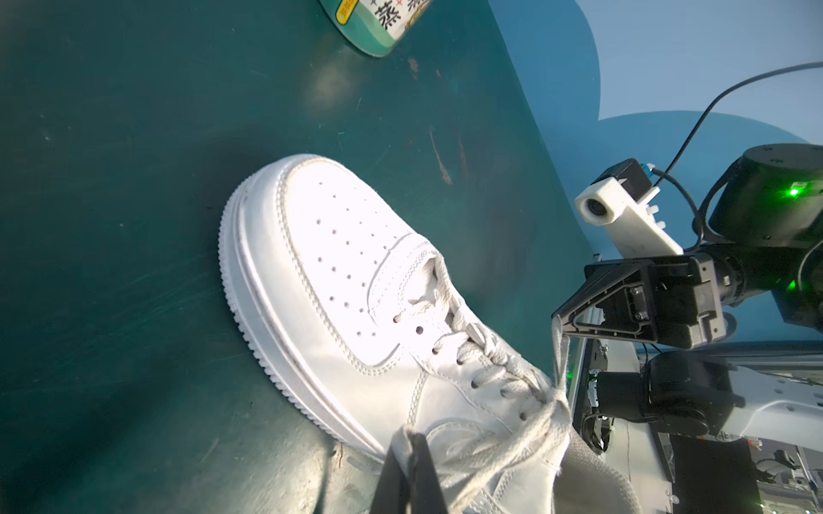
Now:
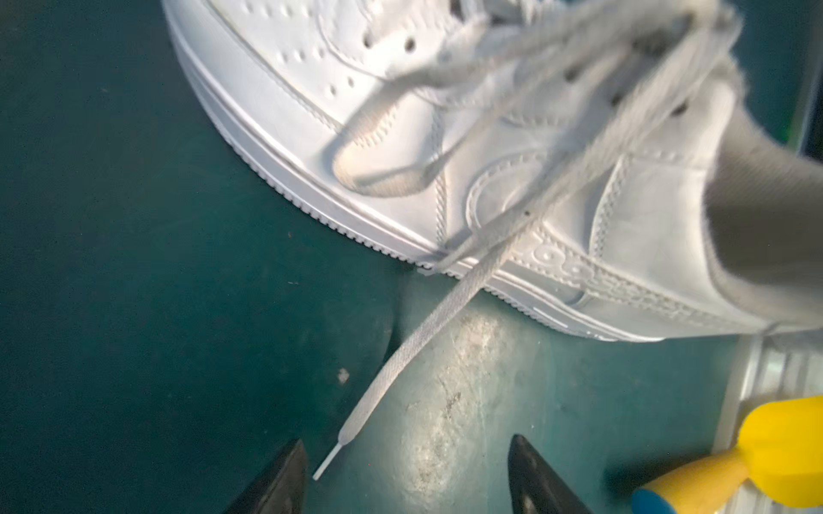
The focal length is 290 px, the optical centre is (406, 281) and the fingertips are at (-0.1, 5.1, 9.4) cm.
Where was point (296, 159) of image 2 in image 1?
[302, 359]
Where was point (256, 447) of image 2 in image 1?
out of view
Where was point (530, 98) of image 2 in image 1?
[480, 393]
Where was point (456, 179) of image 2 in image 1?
[422, 419]
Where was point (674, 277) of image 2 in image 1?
out of view
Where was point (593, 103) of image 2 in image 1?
[511, 412]
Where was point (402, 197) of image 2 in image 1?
[377, 414]
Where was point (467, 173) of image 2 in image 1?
[431, 418]
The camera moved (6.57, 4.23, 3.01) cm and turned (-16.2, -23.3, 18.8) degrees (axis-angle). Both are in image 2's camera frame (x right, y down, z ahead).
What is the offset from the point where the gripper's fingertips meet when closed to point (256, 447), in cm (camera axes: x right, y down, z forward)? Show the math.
Match in image 1: out of view, so can't triangulate
Depth: about 12.8 cm
Right of the camera: about -6.6 cm
Down from the camera: about 6.8 cm
Offset = (right, down, depth) - fingertips = (-6.6, 6.8, 12.8) - (-0.1, 5.1, 9.4) = (-6.5, 1.7, 3.4) cm
Between the fingers? no
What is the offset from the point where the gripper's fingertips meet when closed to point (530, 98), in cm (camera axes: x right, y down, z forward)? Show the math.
Match in image 1: (480, 393)
Lens distortion: small, but non-square pixels can throw off triangulation
Depth: about 8.9 cm
Right of the camera: about 3.8 cm
Down from the camera: about -5.3 cm
Offset = (right, down, depth) - fingertips = (3.8, -5.3, 8.9) - (-0.1, 5.1, 9.4) = (3.9, -10.4, -0.5) cm
Between the fingers? no
